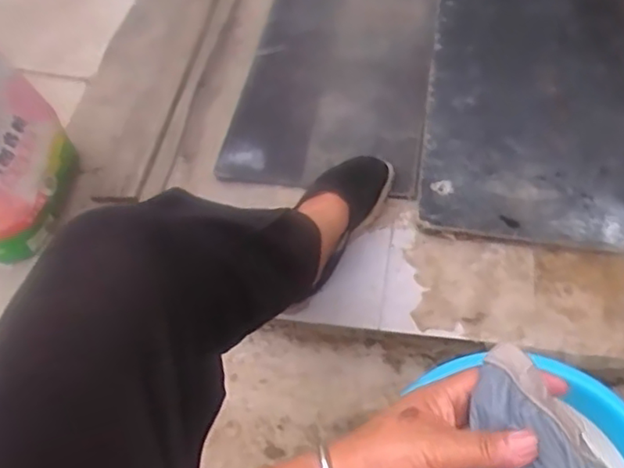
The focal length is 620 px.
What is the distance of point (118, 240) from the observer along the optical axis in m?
0.397

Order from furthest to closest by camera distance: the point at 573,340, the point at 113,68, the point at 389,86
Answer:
the point at 113,68, the point at 389,86, the point at 573,340

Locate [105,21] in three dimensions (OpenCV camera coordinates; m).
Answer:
(-0.388, -0.413, 1.241)

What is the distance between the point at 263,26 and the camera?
1033 millimetres

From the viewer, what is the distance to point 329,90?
0.926 metres

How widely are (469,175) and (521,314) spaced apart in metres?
0.207

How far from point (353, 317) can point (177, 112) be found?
17.86 inches

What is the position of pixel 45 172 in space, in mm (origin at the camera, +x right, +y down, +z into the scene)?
(-349, -86, 888)

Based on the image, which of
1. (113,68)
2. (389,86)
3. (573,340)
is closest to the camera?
(573,340)

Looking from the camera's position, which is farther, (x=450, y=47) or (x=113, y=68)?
(x=113, y=68)

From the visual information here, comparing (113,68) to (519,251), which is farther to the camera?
(113,68)

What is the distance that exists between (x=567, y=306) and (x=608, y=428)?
149 millimetres

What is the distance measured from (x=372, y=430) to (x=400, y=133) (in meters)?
0.580

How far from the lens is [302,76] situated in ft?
3.120

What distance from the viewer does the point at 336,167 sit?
33.10 inches

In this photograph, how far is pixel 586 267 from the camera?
0.751 m

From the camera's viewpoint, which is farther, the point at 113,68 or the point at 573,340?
the point at 113,68

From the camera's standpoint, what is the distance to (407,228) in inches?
32.04

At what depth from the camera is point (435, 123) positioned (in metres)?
0.861

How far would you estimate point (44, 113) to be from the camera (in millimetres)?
893

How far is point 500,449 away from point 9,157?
73.6 centimetres

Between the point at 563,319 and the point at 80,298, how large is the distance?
554 mm

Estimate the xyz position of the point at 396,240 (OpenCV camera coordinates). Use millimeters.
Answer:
(116, 7, 806)
